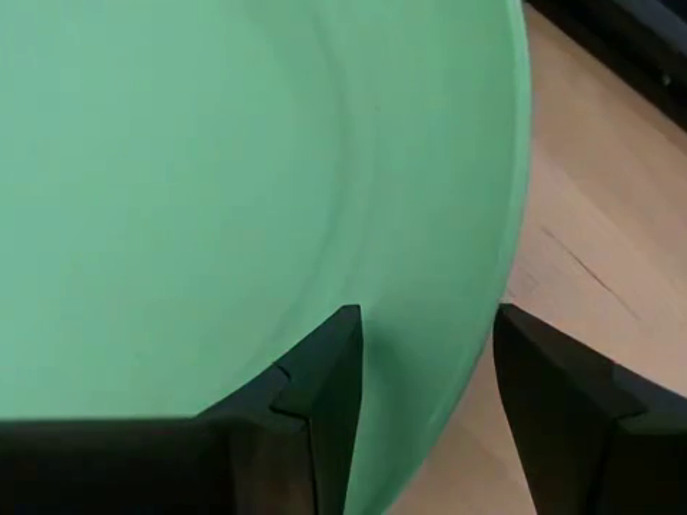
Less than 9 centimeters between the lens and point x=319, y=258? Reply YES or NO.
NO
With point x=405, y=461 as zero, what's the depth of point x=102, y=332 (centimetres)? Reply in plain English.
Point x=102, y=332 sits 2.4 centimeters further back.
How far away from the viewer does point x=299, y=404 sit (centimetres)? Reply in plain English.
Around 6.4 centimeters.
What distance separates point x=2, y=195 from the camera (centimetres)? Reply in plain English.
I'd say 13.1 centimeters.
